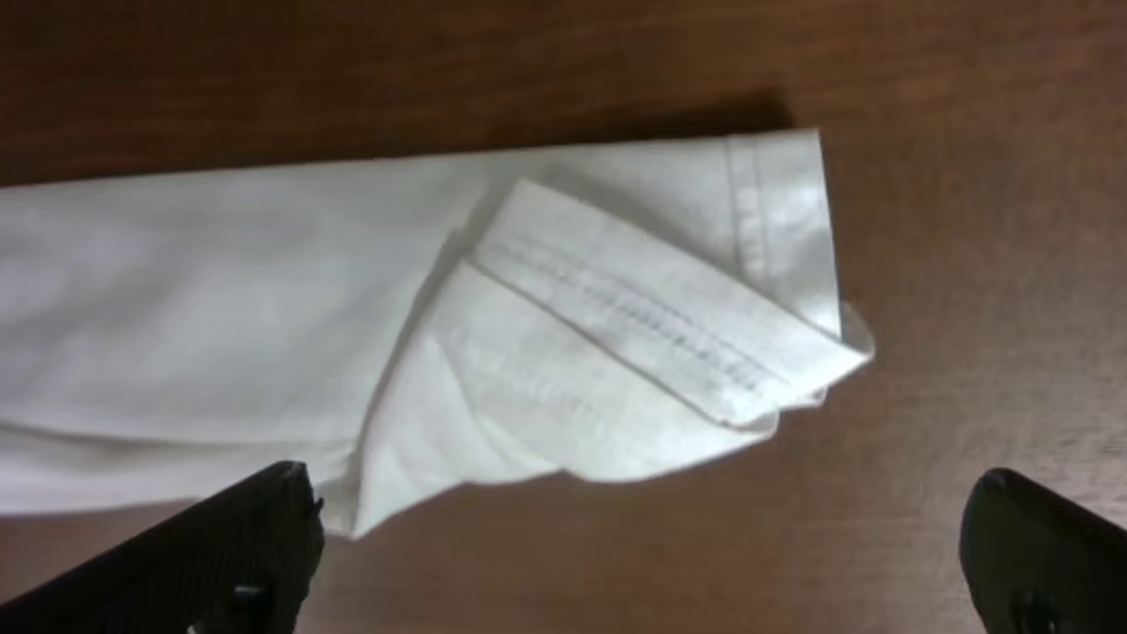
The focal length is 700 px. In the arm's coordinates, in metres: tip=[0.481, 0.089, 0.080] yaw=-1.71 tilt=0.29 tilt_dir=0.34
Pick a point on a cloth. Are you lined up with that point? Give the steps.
Cloth: at (430, 323)
Going straight down, the gripper lands at: (679, 358)
Error right in the picture ≈ -0.058 m
Error up in the picture ≈ 0.006 m
Picture right, in the arm's axes = (cos(yaw), sin(yaw)) = (cos(-1.71), sin(-1.71)) = (-0.139, -0.990)
Picture up, in the arm's axes = (-sin(yaw), cos(yaw)) = (0.990, -0.139)
Move = error right × picture right + error up × picture up = -0.058 × (-0.139, -0.990) + 0.006 × (0.990, -0.139) = (0.014, 0.057) m
New position = tip + move = (0.481, 0.089) + (0.014, 0.057) = (0.495, 0.146) m
Length of the move = √(0.014² + 0.057²) = 0.059 m
Lined up (within 0.02 m)? 0.059 ≥ 0.02, so no
